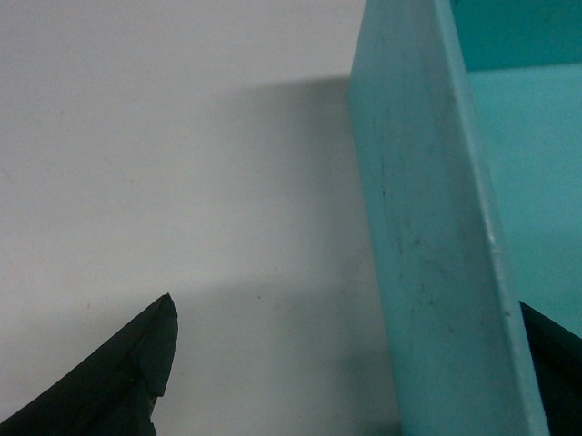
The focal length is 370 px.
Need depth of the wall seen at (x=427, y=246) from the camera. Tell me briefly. The camera is 0.091 meters from the wall seen at (x=427, y=246).
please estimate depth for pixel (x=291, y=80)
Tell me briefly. Roughly 0.184 meters from the viewpoint.
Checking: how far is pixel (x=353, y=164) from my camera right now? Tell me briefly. Estimated at 0.167 meters.
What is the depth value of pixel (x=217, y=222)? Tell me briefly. The camera is 0.161 meters from pixel (x=217, y=222).
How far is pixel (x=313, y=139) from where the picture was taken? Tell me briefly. Pixel (x=313, y=139) sits about 0.176 meters away.
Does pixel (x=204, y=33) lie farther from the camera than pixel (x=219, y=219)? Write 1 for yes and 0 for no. 1
